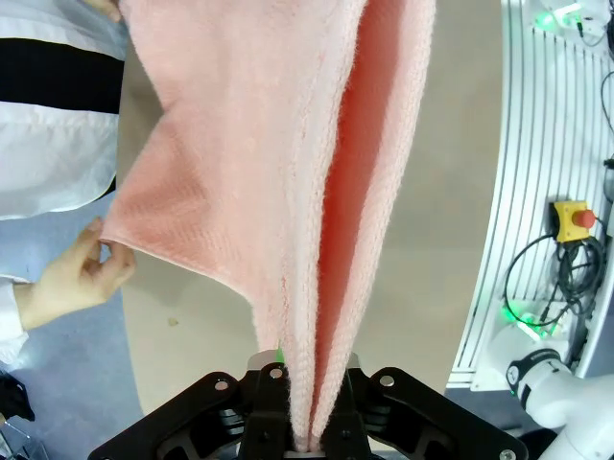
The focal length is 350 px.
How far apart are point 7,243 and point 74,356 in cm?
79.6

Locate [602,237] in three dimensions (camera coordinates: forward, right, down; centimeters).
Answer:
(61.0, 70.2, 0.4)

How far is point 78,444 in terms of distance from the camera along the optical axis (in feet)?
6.188

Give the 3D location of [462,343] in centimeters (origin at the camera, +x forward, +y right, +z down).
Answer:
(69.2, 34.6, 23.8)

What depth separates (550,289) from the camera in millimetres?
649

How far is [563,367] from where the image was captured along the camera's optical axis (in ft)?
1.606

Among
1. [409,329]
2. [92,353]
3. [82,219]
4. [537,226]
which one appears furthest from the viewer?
[92,353]

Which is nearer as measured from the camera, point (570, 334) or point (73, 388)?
point (570, 334)

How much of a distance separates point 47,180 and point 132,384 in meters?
1.703

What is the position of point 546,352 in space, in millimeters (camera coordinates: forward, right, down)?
(543, 472, 229)

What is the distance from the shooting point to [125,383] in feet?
5.498

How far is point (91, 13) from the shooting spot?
0.358 metres

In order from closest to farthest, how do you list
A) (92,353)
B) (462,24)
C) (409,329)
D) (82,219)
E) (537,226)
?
1. (462,24)
2. (409,329)
3. (537,226)
4. (82,219)
5. (92,353)

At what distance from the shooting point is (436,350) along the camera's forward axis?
0.547 meters

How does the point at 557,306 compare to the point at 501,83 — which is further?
the point at 557,306

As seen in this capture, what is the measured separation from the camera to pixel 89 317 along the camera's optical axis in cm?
158.3

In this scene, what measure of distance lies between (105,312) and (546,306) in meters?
1.838

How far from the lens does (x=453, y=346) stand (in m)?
0.544

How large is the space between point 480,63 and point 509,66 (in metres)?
0.195

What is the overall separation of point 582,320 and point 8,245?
2607 mm

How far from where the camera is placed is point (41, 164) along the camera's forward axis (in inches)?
13.93

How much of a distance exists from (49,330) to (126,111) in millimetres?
1870

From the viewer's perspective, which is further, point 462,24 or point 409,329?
point 409,329
